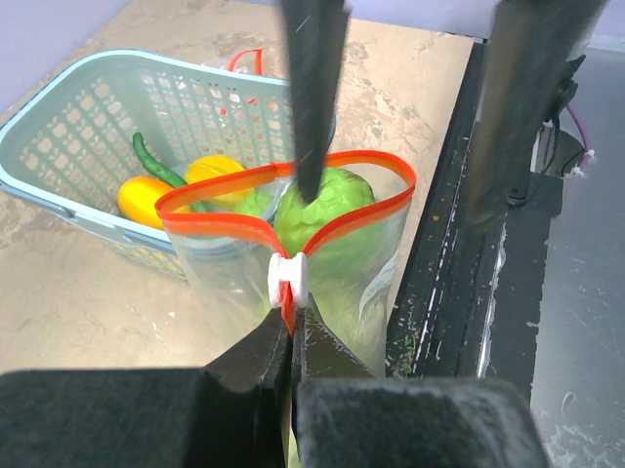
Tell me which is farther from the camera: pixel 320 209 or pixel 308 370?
pixel 320 209

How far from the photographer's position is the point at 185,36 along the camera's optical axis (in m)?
0.718

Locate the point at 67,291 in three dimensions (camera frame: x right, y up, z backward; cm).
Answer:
(-30.0, -6.5, -45.2)

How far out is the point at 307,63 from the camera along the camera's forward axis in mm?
85

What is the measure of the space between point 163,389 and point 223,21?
84.3 centimetres

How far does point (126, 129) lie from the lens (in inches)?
18.11

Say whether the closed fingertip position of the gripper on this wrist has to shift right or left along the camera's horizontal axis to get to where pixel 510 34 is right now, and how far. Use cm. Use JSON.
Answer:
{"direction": "right", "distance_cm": 5.2}

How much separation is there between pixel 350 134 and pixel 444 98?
0.166 meters

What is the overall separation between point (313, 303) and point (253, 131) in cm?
34.2

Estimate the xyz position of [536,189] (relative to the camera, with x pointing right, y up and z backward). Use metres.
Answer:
(0.278, 0.061, -0.478)

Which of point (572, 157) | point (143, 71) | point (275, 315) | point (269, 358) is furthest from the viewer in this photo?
point (572, 157)

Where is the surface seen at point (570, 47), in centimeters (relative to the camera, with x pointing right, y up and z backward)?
(4.9, 3.7, -7.3)

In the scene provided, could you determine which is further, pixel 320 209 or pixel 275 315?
pixel 320 209

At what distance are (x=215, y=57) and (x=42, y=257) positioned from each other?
43.5 cm

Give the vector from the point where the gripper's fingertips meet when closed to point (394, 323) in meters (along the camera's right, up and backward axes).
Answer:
(0.093, -0.071, -0.273)

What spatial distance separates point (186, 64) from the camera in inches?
15.39

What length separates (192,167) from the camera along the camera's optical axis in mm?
475

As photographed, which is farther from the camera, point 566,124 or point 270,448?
point 566,124

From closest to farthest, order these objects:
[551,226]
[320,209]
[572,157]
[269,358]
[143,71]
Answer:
[269,358]
[320,209]
[143,71]
[551,226]
[572,157]

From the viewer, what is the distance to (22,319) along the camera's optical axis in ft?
1.432

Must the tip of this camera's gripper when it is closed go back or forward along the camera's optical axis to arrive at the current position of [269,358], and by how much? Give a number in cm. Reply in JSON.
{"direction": "back", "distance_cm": 6.4}

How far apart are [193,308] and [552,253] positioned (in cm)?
41.5

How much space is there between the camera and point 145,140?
48.8 centimetres

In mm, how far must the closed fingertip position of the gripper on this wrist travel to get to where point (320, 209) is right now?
85

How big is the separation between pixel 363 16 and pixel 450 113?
32.0 centimetres

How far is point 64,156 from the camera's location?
399mm

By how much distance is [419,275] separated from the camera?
1.447 ft
